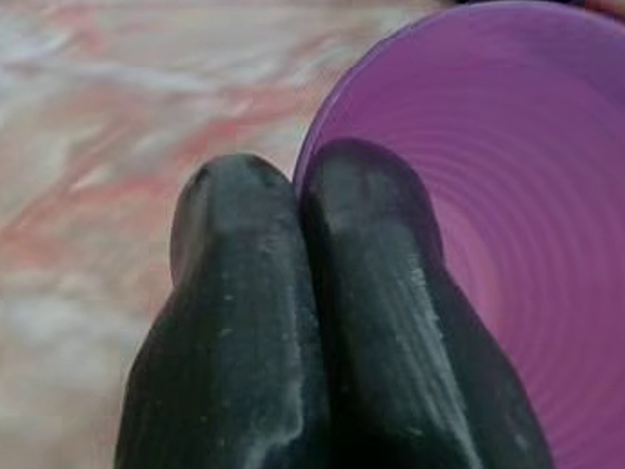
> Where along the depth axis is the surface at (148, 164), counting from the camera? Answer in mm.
About 392 mm.
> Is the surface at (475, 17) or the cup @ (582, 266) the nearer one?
Pretty sure it's the surface at (475, 17).
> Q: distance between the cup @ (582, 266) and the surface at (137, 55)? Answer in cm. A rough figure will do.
My estimate is 46 cm.
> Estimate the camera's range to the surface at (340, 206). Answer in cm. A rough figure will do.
About 9 cm from the camera.
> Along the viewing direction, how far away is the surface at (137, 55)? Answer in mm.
540 mm from the camera.
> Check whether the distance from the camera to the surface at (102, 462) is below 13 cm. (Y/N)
N
